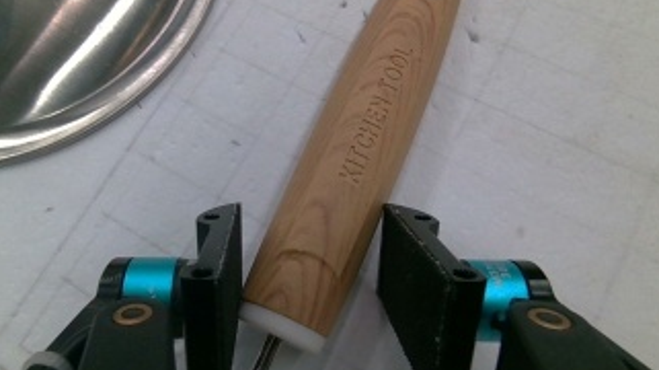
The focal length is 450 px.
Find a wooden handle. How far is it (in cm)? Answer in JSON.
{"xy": [327, 214], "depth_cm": 9.6}
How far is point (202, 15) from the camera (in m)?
0.136
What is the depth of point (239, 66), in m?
0.131
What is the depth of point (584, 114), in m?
0.119
